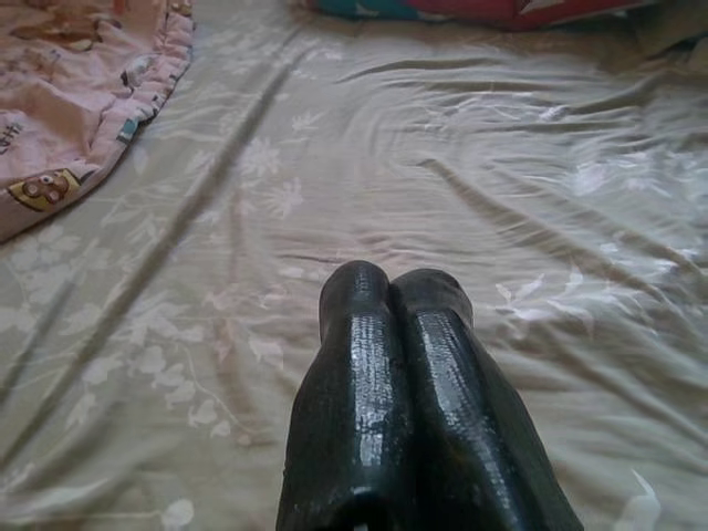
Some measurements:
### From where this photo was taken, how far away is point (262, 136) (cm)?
65.9cm

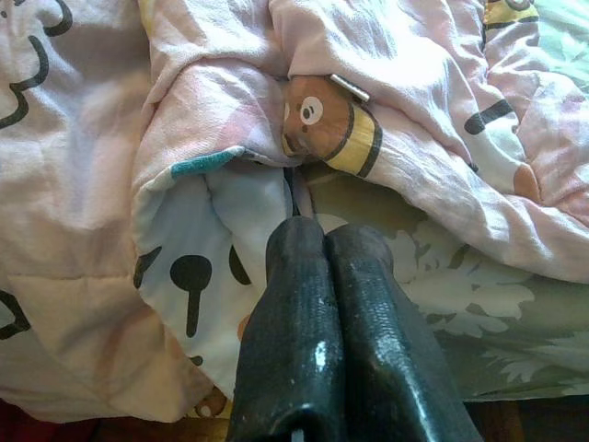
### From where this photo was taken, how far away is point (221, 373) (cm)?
18.5cm

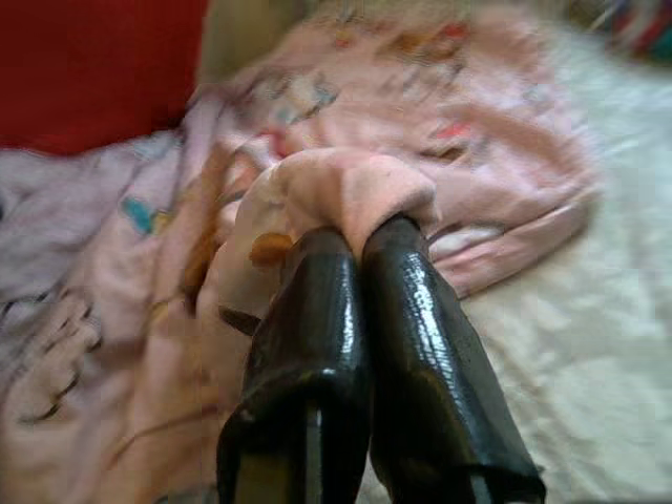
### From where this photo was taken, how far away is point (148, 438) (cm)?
29.3cm

